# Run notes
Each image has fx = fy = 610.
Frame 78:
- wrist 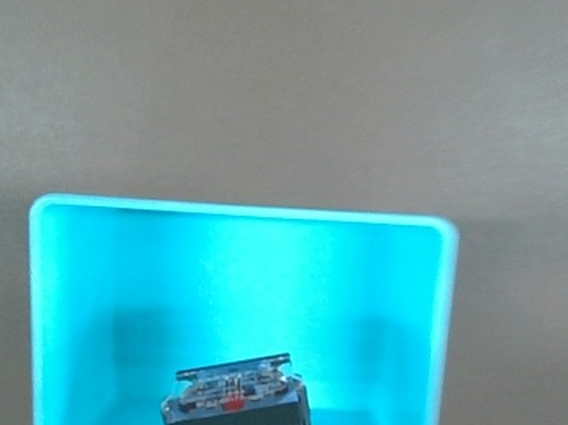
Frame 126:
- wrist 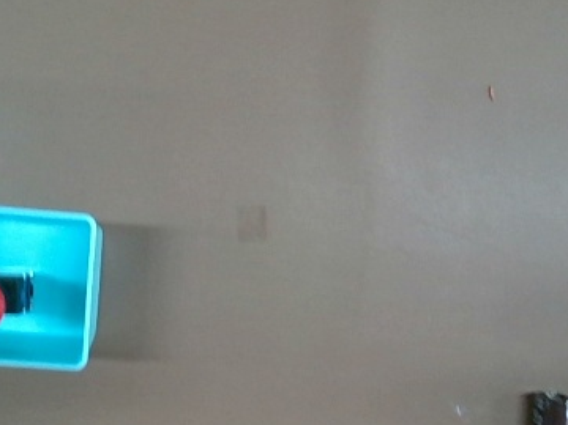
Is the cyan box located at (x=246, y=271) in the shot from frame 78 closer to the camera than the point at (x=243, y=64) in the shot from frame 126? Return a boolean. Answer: true
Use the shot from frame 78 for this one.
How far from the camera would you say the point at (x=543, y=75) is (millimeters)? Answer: 272mm
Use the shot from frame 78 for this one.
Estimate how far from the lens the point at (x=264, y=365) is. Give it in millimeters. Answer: 173mm
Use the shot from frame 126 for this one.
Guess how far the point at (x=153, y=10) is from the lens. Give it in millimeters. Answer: 495mm
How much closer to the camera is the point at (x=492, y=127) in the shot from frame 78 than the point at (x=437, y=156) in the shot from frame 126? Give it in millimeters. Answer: 250mm
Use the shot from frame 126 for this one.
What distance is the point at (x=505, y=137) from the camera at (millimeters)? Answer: 532mm
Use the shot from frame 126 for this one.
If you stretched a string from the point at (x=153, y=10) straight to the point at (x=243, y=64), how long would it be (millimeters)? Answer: 80mm
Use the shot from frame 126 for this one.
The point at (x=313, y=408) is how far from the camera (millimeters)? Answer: 509mm
